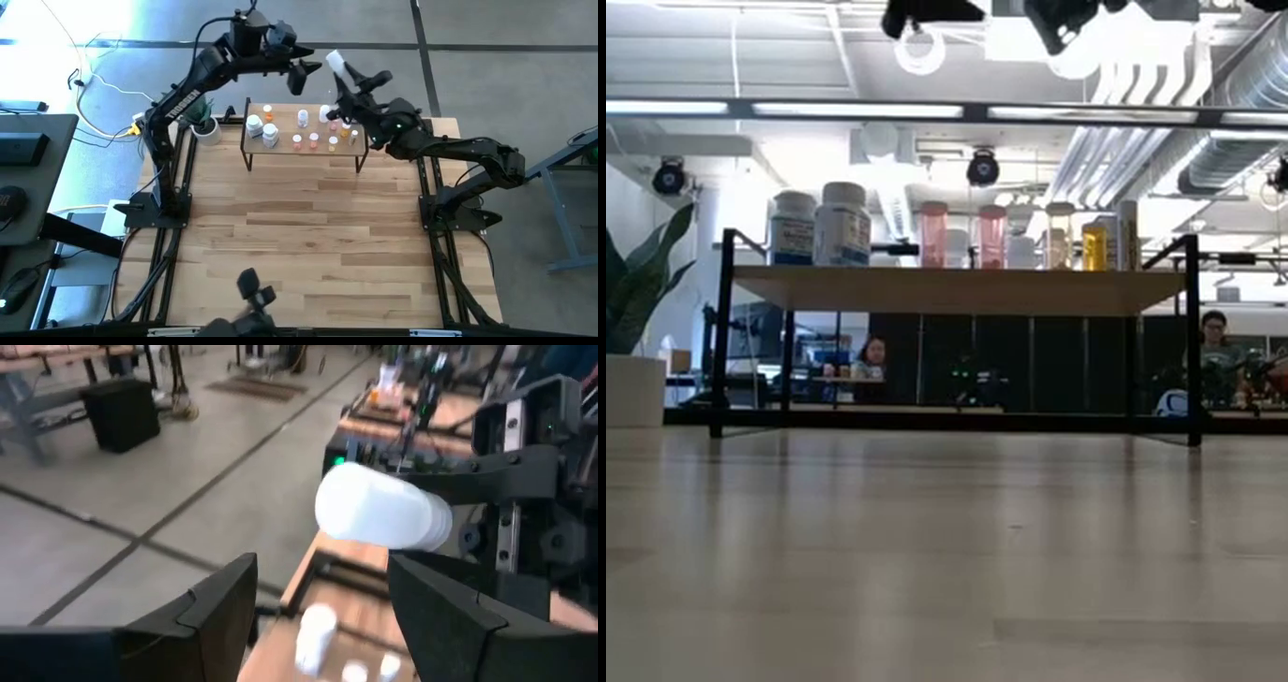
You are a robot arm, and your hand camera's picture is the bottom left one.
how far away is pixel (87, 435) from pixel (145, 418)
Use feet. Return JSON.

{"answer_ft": 2.5}

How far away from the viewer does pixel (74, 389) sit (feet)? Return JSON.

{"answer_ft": 9.3}

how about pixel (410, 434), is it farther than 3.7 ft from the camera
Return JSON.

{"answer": true}

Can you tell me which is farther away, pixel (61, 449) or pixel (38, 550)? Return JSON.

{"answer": "pixel (61, 449)"}

